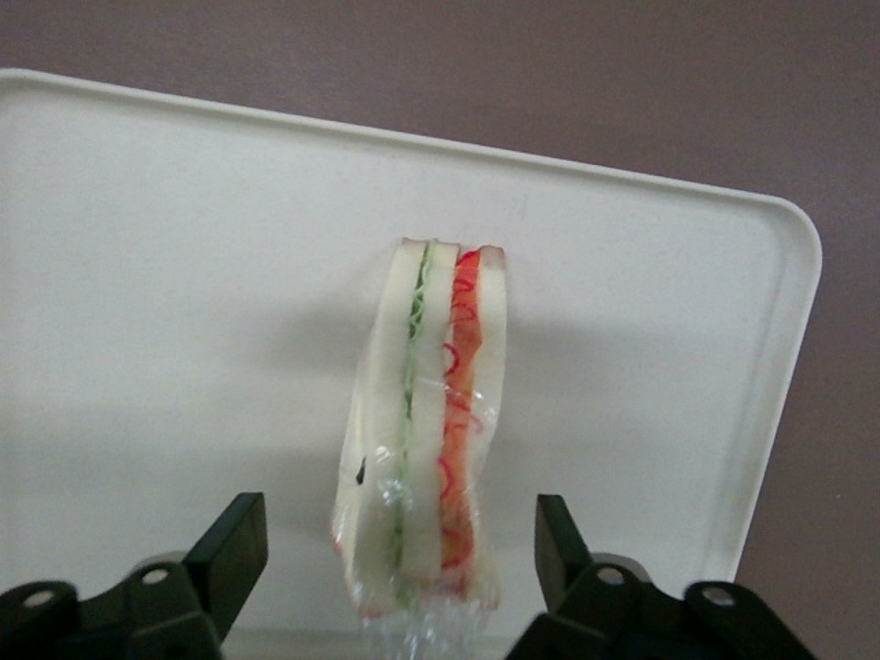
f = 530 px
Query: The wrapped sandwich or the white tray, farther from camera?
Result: The white tray
